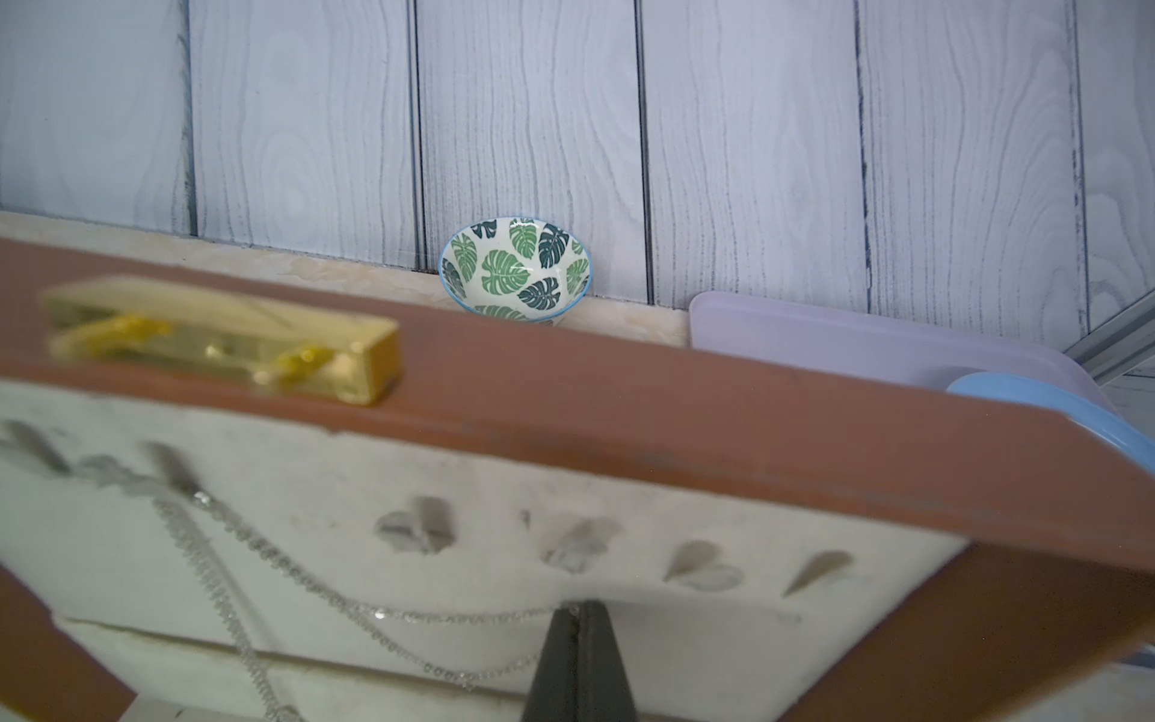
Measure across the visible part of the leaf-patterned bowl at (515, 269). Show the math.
Physical span ≈ 12.1 cm
Opposite edges: (441, 257), (590, 279)
Apparent span = √((590 - 441)² + (279 - 257)²) = 151 px
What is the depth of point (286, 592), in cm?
9.6
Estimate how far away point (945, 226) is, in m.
0.32
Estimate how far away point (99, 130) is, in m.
0.34
